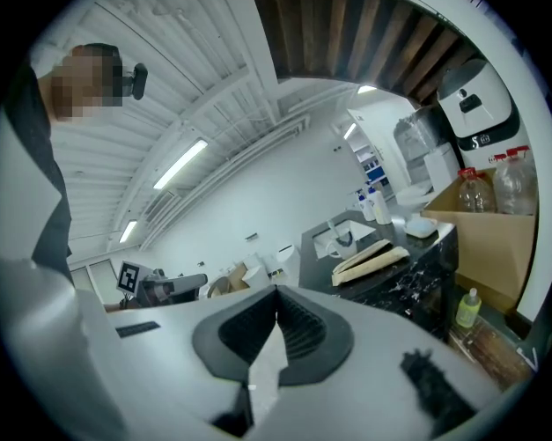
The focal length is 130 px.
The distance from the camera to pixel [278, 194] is 111.9 in.
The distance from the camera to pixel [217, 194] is 121.2 in.
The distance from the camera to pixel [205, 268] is 131.0 in.
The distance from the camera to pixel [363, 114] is 83.6 in.
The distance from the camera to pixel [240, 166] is 109.5 in.
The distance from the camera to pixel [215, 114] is 62.8 in.
